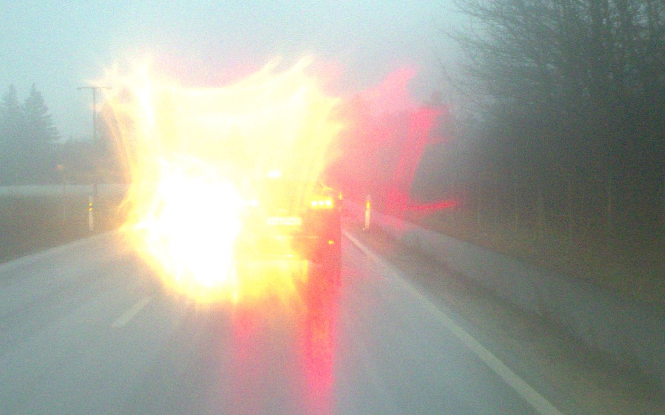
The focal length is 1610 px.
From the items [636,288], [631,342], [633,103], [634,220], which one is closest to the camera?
[631,342]

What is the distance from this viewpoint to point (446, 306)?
19003 mm

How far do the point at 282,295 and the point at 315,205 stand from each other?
1.41 meters

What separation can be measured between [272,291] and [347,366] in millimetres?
1538

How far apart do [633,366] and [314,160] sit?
31.5 feet

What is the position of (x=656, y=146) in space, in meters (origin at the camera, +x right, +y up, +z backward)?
(7.47, 1.40, -37.32)

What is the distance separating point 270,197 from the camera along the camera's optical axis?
23.4 m

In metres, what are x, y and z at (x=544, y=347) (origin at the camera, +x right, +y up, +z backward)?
(2.04, -1.33, -15.57)

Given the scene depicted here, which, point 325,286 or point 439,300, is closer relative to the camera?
point 439,300

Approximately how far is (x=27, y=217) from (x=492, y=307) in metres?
43.5

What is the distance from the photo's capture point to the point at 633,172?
1509 inches

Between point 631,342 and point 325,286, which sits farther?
point 325,286

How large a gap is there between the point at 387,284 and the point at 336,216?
1.24 m

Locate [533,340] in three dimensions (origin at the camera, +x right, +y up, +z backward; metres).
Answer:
(1.99, -1.31, -16.02)

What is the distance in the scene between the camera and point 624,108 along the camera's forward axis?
35198 mm

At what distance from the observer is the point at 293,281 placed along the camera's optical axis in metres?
23.6

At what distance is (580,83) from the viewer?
127 ft

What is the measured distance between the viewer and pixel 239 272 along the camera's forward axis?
76.9 feet

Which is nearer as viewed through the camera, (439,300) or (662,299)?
(439,300)

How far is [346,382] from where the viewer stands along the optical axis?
23.4 metres

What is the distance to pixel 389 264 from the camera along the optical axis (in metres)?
23.5

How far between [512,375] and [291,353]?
11064 millimetres

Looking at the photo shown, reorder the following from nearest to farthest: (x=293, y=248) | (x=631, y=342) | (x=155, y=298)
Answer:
(x=631, y=342), (x=155, y=298), (x=293, y=248)
